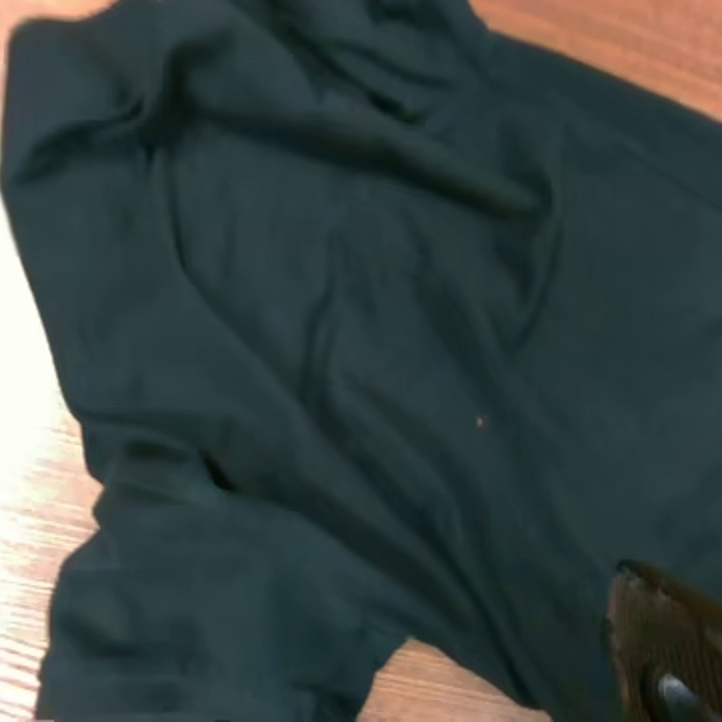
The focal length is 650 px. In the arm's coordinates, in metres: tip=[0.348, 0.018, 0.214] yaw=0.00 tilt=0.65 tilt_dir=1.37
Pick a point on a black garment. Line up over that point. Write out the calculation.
Black garment: pixel (492, 339)
Where the gripper would land: (220, 512)
Offset right in the image ≈ 0.143 m
Offset up in the image ≈ 0.092 m
Image right, in the arm's axes = (cos(yaw), sin(yaw)) = (cos(0.00), sin(0.00)) = (1.000, 0.000)
Image up, in the arm's axes = (-sin(yaw), cos(yaw)) = (0.000, 1.000)
Move = offset right × image right + offset up × image up = 0.143 × (1.000, 0.000) + 0.092 × (0.000, 1.000) = (0.143, 0.092) m
Target = tip + move = (0.348, 0.018) + (0.143, 0.092) = (0.491, 0.110) m
Length of the move = √(0.143² + 0.092²) = 0.170 m
Lined up already (within 0.02 m)? 0.170 ≥ 0.02, so no
